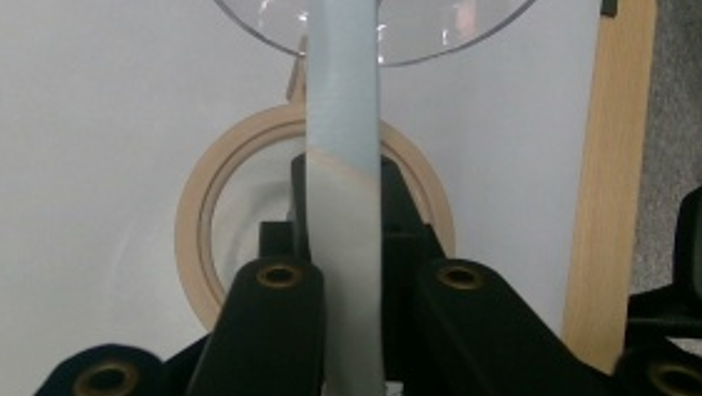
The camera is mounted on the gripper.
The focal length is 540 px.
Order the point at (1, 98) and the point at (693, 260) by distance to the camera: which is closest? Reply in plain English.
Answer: I'd say the point at (1, 98).
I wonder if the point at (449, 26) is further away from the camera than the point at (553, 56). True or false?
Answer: False.
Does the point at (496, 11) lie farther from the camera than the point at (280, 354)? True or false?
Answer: True.
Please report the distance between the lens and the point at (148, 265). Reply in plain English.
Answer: It's 23 centimetres away.
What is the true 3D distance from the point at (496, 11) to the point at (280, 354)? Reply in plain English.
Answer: Roughly 10 centimetres in a straight line.
